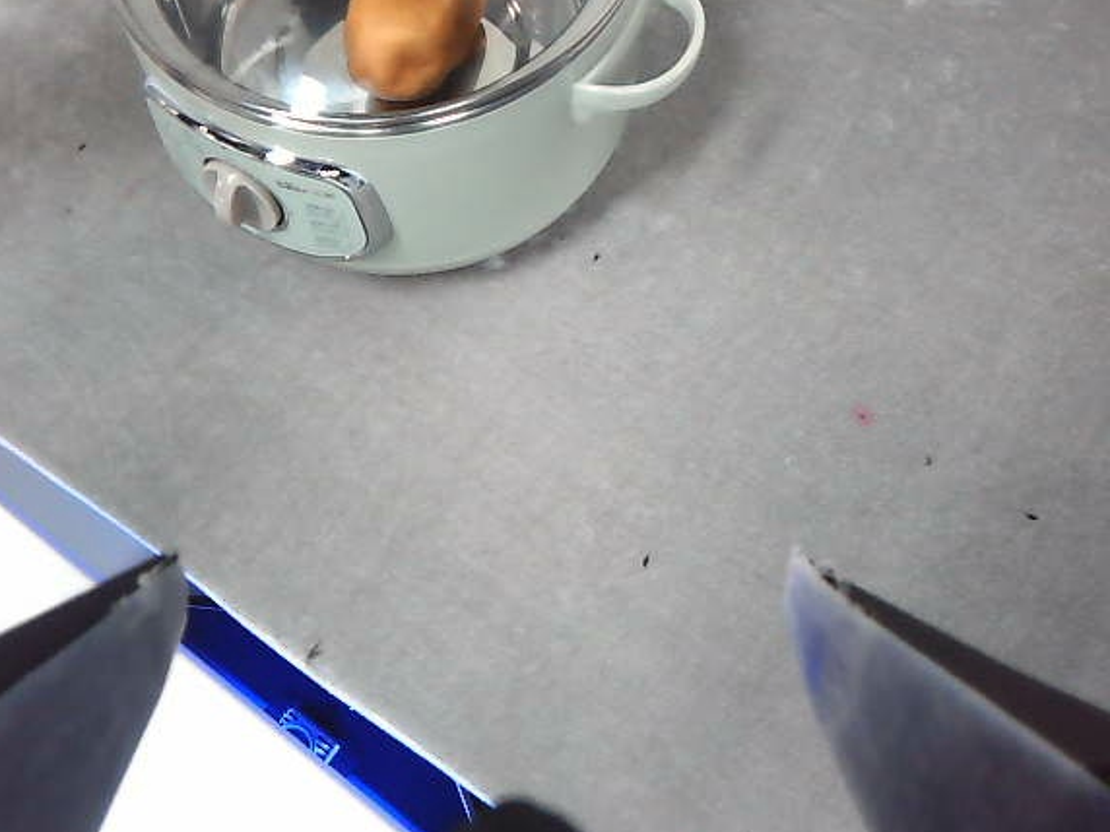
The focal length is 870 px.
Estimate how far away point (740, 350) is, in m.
0.455
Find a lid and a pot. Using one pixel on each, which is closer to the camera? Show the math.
Lid: at (241, 22), depth ≈ 46.3 cm
Pot: at (361, 183), depth ≈ 36.8 cm
Comparison: 36.8 < 46.3
Closer to the camera: pot
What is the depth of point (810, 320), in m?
0.459
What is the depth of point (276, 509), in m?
0.434
